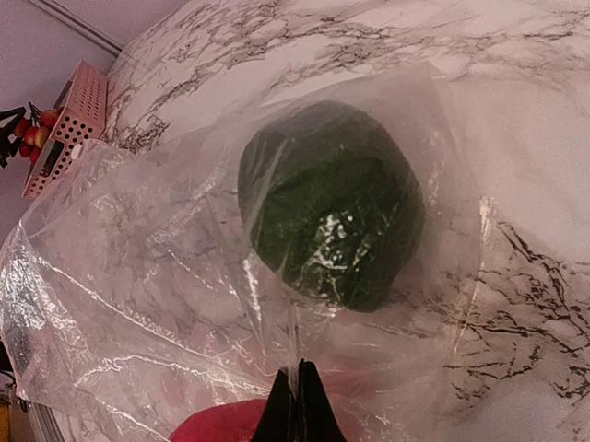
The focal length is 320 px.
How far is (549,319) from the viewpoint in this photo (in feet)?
0.280

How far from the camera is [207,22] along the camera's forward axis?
0.352 metres

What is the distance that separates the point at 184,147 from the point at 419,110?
0.197 m

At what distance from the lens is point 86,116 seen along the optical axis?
0.426m

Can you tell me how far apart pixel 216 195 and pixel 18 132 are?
0.520 meters

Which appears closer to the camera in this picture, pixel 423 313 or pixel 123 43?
pixel 423 313

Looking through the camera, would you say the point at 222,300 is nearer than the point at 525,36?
No

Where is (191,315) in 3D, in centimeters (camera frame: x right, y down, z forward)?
(-6.5, 6.5, 20.1)

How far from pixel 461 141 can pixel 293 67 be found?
13.5 centimetres

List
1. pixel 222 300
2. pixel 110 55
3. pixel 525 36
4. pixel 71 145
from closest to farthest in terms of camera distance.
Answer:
pixel 525 36 < pixel 222 300 < pixel 71 145 < pixel 110 55

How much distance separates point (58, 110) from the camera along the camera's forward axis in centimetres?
47.8

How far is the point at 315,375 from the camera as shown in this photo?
0.083 meters

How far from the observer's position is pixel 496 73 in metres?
0.123

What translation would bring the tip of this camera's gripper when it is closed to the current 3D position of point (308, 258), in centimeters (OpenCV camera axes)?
(0.6, -3.8, 1.6)

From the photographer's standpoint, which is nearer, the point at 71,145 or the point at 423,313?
the point at 423,313

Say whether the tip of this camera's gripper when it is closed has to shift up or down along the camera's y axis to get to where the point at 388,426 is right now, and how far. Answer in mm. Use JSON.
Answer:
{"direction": "down", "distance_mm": 34}

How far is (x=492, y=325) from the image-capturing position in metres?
0.098

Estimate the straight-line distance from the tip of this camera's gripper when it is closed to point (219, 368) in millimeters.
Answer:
103

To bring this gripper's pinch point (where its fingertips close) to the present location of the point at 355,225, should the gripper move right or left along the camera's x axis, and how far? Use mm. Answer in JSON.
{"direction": "right", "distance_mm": 22}

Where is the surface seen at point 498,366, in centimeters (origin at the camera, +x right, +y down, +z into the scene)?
(7.9, 5.5, 9.2)

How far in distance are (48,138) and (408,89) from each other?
0.519 m

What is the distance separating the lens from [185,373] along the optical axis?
192mm

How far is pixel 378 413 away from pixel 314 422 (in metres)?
0.068

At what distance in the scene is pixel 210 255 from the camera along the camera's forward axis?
0.207m

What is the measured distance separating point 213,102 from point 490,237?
23.7cm

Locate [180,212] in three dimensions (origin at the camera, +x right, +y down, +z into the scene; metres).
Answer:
(-0.081, -0.005, 0.233)

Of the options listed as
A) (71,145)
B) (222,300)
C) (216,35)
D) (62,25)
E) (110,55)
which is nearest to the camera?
(222,300)
